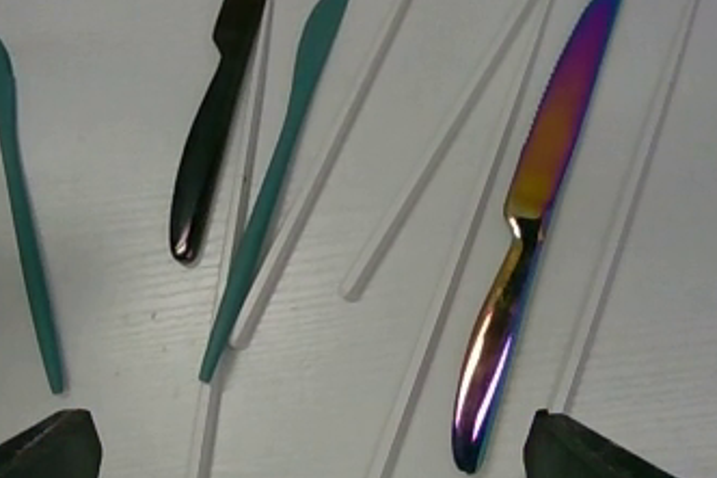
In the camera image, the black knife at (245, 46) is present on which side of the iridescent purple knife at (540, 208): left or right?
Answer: left
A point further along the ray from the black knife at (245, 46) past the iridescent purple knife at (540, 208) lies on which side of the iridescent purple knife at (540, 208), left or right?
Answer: right
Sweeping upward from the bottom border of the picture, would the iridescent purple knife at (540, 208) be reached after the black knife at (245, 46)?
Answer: no
